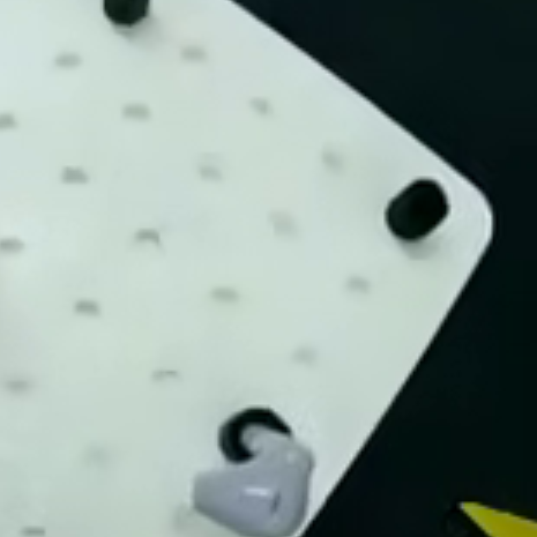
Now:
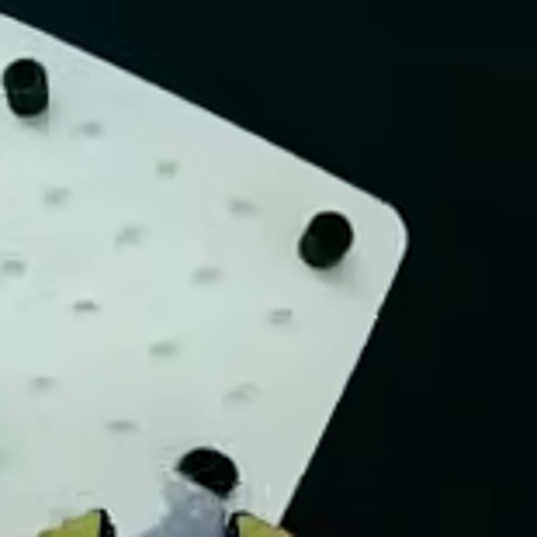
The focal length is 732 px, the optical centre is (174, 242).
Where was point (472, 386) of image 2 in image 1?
[533, 397]
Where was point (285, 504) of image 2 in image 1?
[335, 481]
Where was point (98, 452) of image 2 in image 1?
[136, 395]
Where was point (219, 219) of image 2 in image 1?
[308, 169]
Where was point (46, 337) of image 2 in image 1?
[103, 259]
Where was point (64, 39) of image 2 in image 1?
out of view
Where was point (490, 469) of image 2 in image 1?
out of view
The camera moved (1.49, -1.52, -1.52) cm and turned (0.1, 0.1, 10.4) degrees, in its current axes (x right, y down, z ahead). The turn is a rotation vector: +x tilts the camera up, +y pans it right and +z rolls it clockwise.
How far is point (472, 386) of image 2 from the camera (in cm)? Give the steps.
Match in image 1: (533, 397)
Lens distortion: too large to triangulate
Estimated depth ≈ 17.1 cm
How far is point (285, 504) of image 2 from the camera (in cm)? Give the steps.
Match in image 1: (335, 481)
Lens distortion: too large to triangulate
Estimated depth ≈ 15.2 cm
